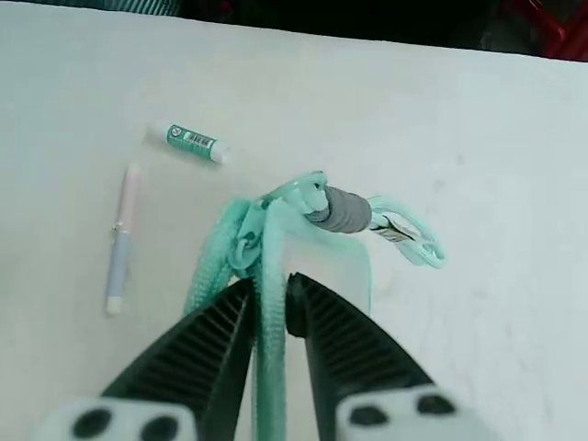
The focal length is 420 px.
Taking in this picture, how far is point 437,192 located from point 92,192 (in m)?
0.325

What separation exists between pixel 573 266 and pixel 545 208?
0.052 m

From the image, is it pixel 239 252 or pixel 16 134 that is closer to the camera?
pixel 239 252

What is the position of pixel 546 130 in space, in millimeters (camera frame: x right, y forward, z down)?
(229, 373, -75)

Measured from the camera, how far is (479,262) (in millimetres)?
344

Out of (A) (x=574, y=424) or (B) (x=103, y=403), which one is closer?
(B) (x=103, y=403)

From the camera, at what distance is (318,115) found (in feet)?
1.331

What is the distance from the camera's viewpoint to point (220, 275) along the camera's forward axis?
5.84 inches

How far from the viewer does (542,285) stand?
0.333 m

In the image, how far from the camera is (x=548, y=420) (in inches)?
11.97

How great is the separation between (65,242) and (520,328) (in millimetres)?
403

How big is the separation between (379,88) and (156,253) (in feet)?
0.863

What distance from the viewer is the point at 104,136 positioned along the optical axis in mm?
427

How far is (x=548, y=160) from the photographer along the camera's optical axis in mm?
364

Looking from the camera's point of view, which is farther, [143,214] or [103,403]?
[143,214]

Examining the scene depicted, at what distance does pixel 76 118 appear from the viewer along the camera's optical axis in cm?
43.8

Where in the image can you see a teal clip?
(408, 236)

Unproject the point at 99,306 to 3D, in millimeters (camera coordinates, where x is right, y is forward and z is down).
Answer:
(-168, 372, 82)
